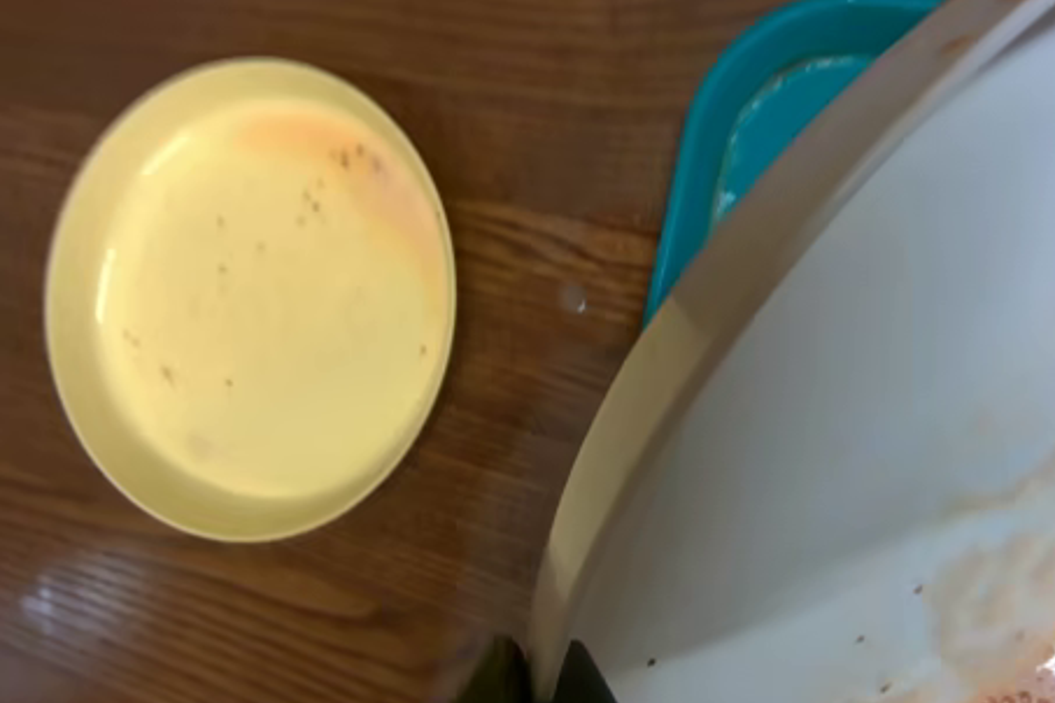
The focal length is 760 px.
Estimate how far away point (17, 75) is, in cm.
34.4
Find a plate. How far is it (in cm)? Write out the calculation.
Position in the image: (248, 287)
Opposite edges: (249, 59), (249, 538)
Size in the image = 538 - 59 = 479 px
Physical size ≈ 18.9 cm
Depth = focal length * physical size / size in the image = 760 * 18.9 / 479 = 30.0 cm
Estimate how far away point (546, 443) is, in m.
0.279
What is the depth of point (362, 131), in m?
0.290
